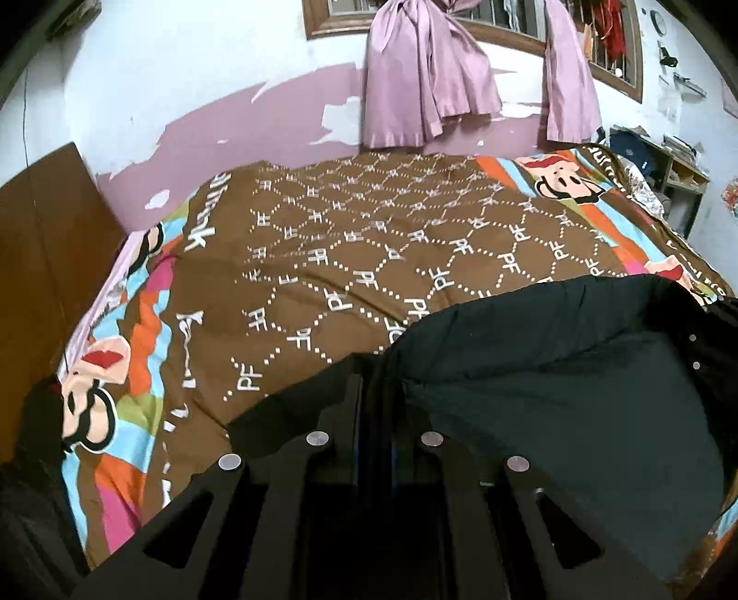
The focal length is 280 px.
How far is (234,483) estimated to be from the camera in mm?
56

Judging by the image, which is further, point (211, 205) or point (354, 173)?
point (354, 173)

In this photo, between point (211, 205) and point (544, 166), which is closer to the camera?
point (211, 205)

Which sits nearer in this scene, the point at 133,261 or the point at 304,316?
the point at 304,316

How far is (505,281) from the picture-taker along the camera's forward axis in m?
0.346

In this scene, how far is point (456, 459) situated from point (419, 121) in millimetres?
893

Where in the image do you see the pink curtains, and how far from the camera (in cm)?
(425, 78), 59.8 cm

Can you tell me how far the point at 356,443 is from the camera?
0.075 m

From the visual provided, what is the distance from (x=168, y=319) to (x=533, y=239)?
0.622 metres

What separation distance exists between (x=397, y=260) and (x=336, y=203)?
275 mm

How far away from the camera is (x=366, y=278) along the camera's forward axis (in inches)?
13.84

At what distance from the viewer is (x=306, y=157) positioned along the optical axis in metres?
0.811

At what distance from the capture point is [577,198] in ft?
2.075

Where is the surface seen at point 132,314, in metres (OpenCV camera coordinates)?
(-0.469, 0.009, 0.408)

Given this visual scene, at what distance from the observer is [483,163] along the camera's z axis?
2.267ft

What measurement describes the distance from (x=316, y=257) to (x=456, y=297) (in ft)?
0.627

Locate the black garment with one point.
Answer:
[576,393]

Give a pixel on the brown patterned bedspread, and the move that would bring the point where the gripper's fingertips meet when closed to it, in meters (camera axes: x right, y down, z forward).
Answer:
(369, 258), offset (-0.002, -0.104, 0.244)

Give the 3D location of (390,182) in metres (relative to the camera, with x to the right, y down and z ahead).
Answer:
(0.048, -0.315, 0.648)

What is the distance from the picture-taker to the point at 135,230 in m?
0.784
